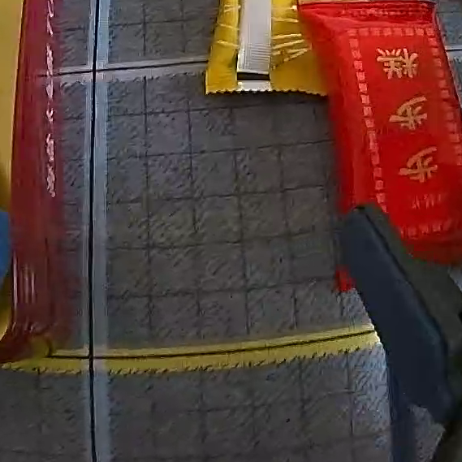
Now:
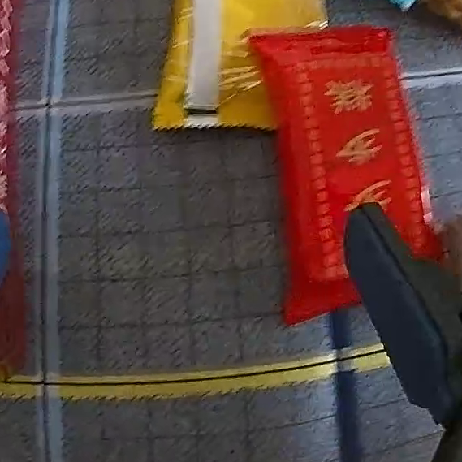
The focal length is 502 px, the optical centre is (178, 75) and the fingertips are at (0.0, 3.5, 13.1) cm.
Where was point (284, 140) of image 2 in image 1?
[336, 105]
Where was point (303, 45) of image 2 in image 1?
[351, 13]
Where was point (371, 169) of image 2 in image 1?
[420, 135]
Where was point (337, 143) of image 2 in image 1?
[388, 109]
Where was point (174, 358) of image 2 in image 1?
[228, 326]
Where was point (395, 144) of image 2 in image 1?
[442, 111]
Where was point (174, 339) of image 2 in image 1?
[228, 307]
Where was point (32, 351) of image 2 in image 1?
[78, 322]
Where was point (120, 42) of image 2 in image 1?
[167, 9]
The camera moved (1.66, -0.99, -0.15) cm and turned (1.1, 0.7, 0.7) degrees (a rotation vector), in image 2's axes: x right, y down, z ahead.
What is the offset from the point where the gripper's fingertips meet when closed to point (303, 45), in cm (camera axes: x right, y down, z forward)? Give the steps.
In image 1: (351, 13)
Lens distortion: too large to triangulate
Estimated depth ≈ 18.8 cm
Right of the camera = (x − centre x) × depth / focal length = (303 − 178) × 18.8 / 502 = 4.7 cm
Down from the camera = (y − centre y) × depth / focal length = (45 − 75) × 18.8 / 502 = -1.1 cm
Offset = (right, down, depth) − fingertips = (4.7, -1.1, 18.8) − (0.0, 3.5, 13.1) = (4.7, -4.6, 5.7) cm
If I closed now, would that point be between the fingertips? no
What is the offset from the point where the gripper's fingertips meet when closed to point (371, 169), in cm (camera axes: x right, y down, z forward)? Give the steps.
In image 1: (420, 135)
Lens distortion: too large to triangulate
Estimated depth ≈ 16.4 cm
Right of the camera ≈ 6.8 cm
Down from the camera ≈ 3.3 cm
Offset = (right, down, depth) − fingertips = (6.8, 3.3, 16.4) − (0.0, 3.5, 13.1) = (6.8, -0.2, 3.3) cm
If I closed now, would that point be between the fingertips? no
